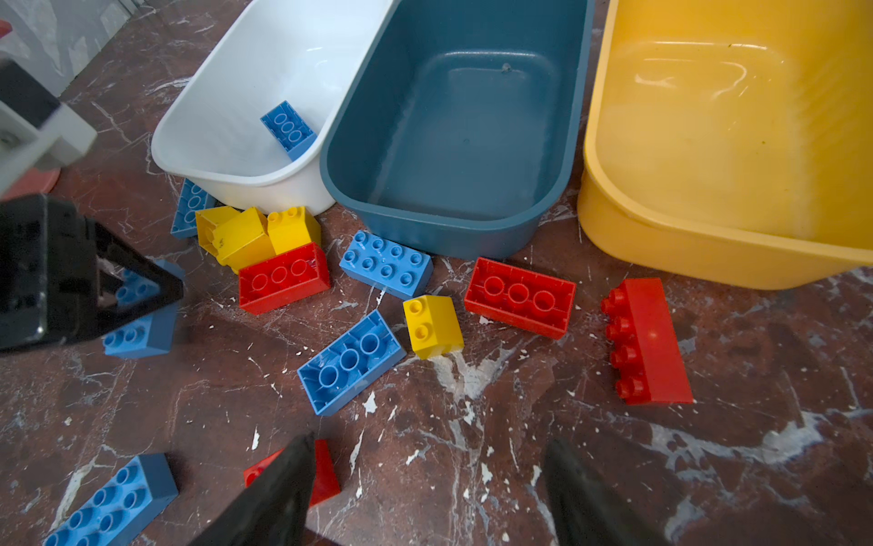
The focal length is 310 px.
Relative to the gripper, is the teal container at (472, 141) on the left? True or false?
False
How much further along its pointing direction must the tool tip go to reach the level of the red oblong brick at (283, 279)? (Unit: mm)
Approx. 143 mm
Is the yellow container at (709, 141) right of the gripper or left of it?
Right
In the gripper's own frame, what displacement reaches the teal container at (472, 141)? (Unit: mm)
Right by 39 mm, up by 65 mm and forward by 237 mm
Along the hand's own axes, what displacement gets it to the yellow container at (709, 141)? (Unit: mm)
Right by 220 mm, up by 68 mm and forward by 197 mm
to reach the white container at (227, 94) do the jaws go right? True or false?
False
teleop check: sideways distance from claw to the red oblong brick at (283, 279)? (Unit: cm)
Left by 11.0 cm
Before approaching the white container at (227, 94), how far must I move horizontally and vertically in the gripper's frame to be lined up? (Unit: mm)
Left by 198 mm and up by 101 mm
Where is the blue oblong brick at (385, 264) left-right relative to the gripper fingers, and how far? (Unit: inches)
Left by 1.2 in
